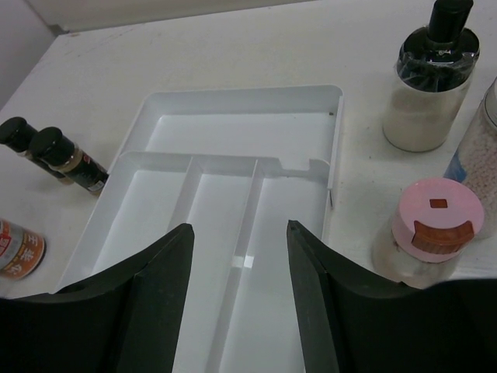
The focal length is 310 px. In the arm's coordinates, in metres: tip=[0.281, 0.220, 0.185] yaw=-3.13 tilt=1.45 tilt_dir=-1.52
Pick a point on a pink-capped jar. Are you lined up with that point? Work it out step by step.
Pink-capped jar: at (437, 217)
Where the gripper would land if it went straight down: (294, 301)
Error right in the picture ~ 0.107 m
Error up in the picture ~ 0.020 m
Picture right, in the arm's axes = (cos(yaw), sin(yaw)) = (cos(-3.13), sin(-3.13)) = (-1.000, -0.012)
Picture up, in the arm's axes = (-sin(yaw), cos(yaw)) = (0.012, -1.000)
Move = error right * picture right + error up * picture up = 0.107 * (-1.000, -0.012) + 0.020 * (0.012, -1.000) = (-0.107, -0.021) m
Target = tip + move = (0.281, 0.220) + (-0.107, -0.021) = (0.174, 0.199) m
Distance to move = sqrt((-0.107)**2 + (-0.021)**2) = 0.109 m
Lined up (within 0.02 m)? 0.109 >= 0.02, so no
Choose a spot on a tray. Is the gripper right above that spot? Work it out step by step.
Tray: at (234, 163)
Where the gripper would land if it went straight down: (294, 301)
Error right in the picture ~ -0.051 m
Error up in the picture ~ 0.149 m
Picture right, in the arm's axes = (cos(yaw), sin(yaw)) = (cos(-3.13), sin(-3.13)) = (-1.000, -0.012)
Picture up, in the arm's axes = (-sin(yaw), cos(yaw)) = (0.012, -1.000)
Move = error right * picture right + error up * picture up = -0.051 * (-1.000, -0.012) + 0.149 * (0.012, -1.000) = (0.053, -0.148) m
Target = tip + move = (0.281, 0.220) + (0.053, -0.148) = (0.334, 0.072) m
Distance to move = sqrt(0.053**2 + (-0.148)**2) = 0.157 m
Lined up (within 0.02 m)? 0.157 >= 0.02, so no
